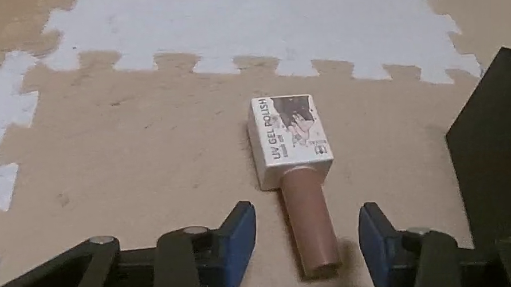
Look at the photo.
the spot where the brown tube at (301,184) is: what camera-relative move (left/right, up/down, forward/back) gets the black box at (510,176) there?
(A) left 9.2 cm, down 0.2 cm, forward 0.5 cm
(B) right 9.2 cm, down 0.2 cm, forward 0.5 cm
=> A
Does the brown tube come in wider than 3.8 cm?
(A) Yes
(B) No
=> B
